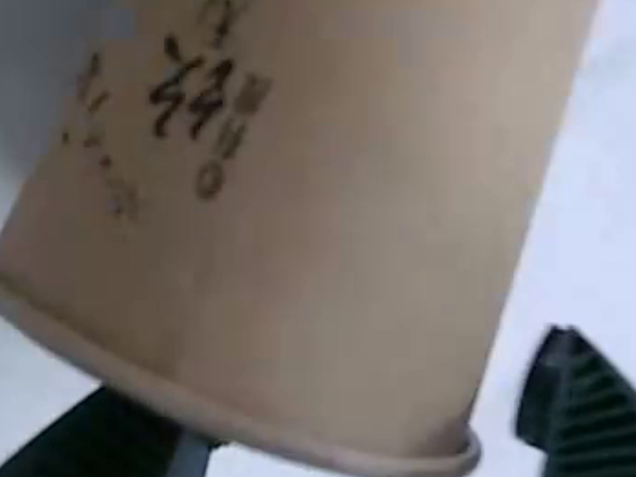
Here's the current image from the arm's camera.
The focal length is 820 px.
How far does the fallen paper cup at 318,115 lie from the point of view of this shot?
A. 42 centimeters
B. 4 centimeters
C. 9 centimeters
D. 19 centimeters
C. 9 centimeters
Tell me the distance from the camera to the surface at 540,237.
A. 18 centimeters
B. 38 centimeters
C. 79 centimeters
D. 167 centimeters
A. 18 centimeters
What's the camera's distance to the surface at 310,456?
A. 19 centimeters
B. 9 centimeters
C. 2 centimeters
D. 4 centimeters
B. 9 centimeters
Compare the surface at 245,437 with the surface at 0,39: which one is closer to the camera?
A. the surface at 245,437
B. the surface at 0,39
A. the surface at 245,437
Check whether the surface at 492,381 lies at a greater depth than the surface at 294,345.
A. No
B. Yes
B. Yes
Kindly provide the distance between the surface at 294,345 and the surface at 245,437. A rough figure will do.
1 centimeter
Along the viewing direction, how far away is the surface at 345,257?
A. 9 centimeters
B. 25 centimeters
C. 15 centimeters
A. 9 centimeters
